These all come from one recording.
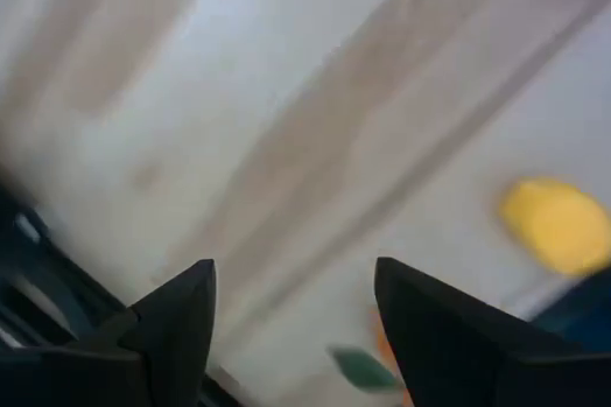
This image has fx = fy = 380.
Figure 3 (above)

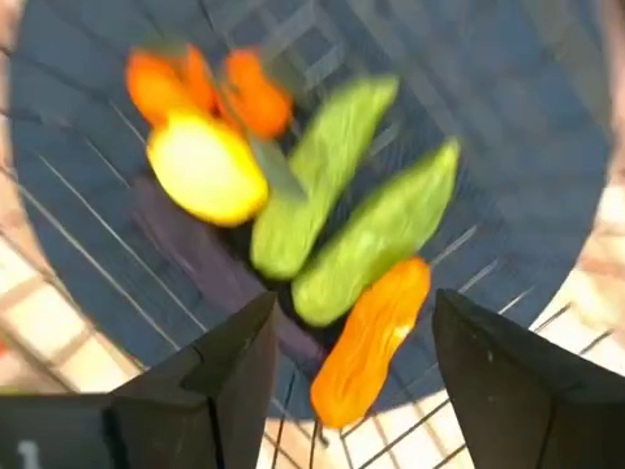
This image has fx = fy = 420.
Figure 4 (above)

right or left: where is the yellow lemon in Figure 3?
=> right
